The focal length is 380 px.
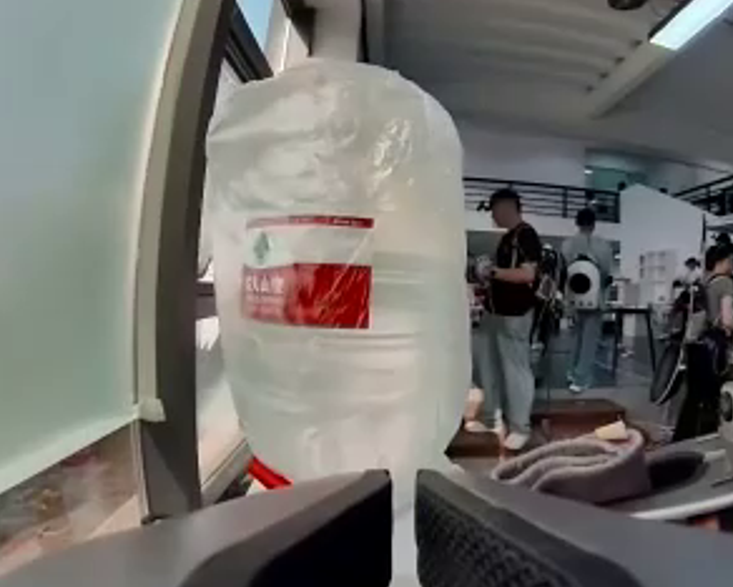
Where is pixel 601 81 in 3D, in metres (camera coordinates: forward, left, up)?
(2.441, -1.843, 1.698)

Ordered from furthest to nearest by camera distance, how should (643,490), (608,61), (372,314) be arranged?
(608,61)
(372,314)
(643,490)

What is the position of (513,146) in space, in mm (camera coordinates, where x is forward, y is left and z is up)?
(3732, -1567, 1590)

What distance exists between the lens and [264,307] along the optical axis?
0.35m

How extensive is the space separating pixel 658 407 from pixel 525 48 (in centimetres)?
306.9

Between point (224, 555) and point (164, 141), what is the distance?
3.134ft

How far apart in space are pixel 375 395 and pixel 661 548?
293 mm

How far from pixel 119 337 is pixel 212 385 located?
2.323 ft

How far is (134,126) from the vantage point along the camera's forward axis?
0.75m

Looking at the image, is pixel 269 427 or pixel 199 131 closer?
pixel 269 427

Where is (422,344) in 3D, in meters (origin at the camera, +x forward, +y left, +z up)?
(0.348, -0.052, -0.048)

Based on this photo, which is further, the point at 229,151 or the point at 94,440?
the point at 94,440

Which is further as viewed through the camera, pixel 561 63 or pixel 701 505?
pixel 561 63

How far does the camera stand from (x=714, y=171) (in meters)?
3.34

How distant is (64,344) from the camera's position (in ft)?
1.98

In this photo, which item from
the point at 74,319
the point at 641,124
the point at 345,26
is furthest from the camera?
the point at 641,124

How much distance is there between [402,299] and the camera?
1.114 feet

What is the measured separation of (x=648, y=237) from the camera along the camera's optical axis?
3410mm

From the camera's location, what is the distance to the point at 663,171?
11.696 feet

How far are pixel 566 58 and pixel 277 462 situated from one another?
10.117 feet

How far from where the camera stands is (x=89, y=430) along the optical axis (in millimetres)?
645

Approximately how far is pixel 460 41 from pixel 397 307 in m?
2.66

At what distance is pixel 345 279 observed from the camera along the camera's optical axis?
1.082 feet
